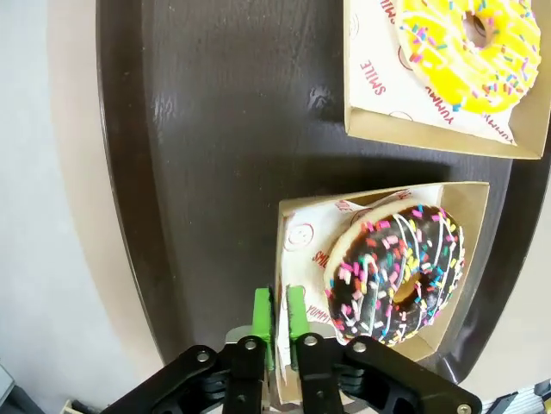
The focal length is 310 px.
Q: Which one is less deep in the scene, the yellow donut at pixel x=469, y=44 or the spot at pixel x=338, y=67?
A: yellow donut at pixel x=469, y=44
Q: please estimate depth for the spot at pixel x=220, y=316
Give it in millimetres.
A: 245
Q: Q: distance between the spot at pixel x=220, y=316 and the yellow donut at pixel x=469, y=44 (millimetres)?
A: 254
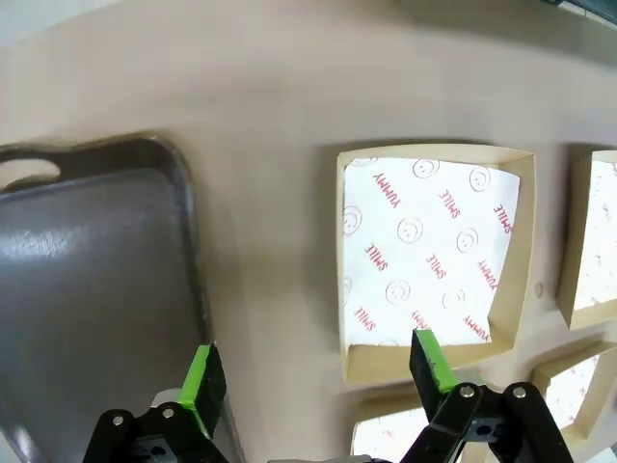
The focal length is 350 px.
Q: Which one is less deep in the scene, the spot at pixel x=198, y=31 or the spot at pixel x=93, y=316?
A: spot at pixel x=198, y=31
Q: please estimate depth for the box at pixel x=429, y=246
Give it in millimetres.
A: 227
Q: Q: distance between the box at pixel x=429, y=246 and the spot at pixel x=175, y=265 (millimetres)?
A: 170
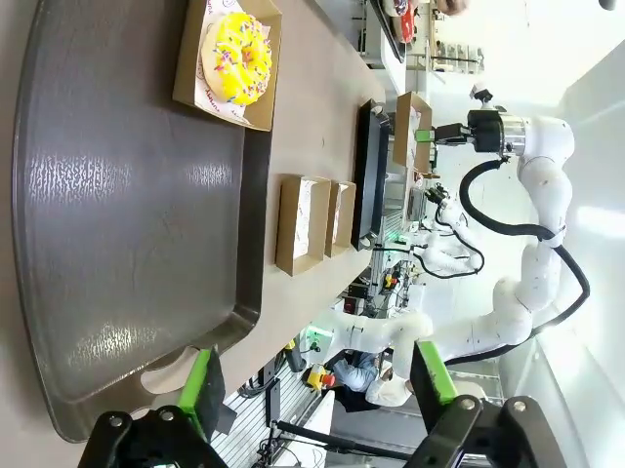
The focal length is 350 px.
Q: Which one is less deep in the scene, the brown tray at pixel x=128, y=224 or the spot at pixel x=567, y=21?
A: brown tray at pixel x=128, y=224
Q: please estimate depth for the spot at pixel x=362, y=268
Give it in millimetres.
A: 1094
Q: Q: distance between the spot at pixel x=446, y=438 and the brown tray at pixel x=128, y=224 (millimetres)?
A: 255
